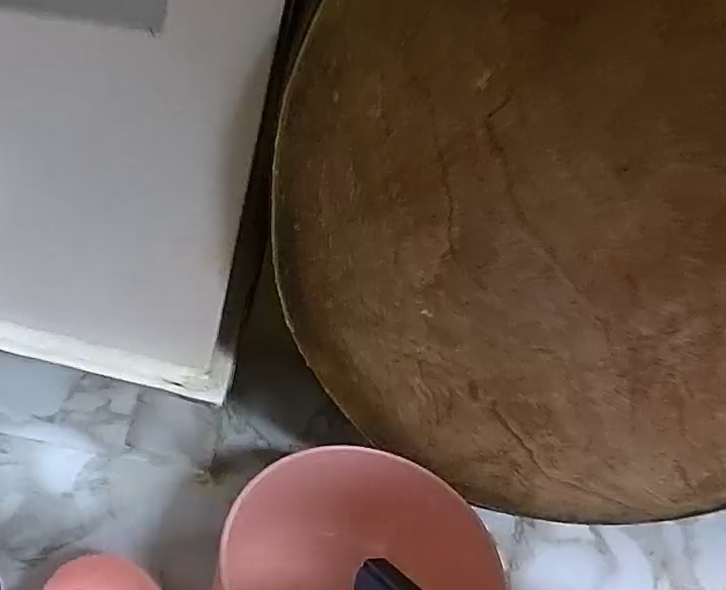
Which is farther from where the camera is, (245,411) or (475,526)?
(245,411)

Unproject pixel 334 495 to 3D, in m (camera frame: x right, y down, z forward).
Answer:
(-0.011, 0.082, 0.304)

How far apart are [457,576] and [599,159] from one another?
0.171 m

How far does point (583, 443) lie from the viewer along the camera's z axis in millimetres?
330

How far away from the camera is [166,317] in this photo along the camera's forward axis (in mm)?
287

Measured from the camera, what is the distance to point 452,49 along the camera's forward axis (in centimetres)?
19.7

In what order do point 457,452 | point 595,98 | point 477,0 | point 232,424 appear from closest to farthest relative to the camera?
point 477,0, point 595,98, point 457,452, point 232,424

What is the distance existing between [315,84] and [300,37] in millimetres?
13

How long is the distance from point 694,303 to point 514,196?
9.3 centimetres

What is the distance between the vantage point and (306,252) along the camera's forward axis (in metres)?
0.244

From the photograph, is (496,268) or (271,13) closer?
(271,13)

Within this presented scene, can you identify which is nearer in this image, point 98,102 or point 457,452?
point 98,102

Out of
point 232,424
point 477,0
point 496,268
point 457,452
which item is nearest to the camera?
point 477,0

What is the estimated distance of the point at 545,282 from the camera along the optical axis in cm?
26.0

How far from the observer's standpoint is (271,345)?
0.408 meters

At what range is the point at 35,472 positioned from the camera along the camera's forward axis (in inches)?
12.12

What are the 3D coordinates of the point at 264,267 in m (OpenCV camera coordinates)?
(-0.040, -0.011, 0.308)

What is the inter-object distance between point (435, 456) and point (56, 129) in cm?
20.8

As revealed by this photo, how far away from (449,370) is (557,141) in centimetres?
10.6

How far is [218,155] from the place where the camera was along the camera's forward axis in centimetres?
24.2

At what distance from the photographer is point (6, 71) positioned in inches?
8.59

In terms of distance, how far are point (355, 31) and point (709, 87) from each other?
0.108 meters

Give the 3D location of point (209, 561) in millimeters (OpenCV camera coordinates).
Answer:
(-63, 114, 304)
